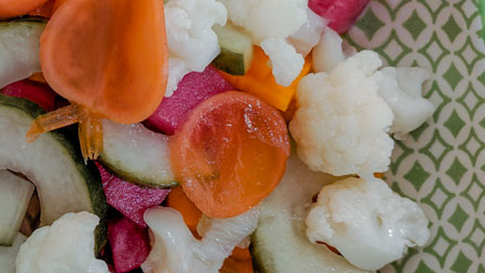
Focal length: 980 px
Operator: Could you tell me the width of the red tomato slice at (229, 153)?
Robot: Roughly 2.8 cm
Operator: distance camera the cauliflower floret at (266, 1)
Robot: Roughly 21.5 cm
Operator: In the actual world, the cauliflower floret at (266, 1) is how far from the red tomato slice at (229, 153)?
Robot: Roughly 3.5 cm
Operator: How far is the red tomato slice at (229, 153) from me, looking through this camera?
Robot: Roughly 22.0 cm
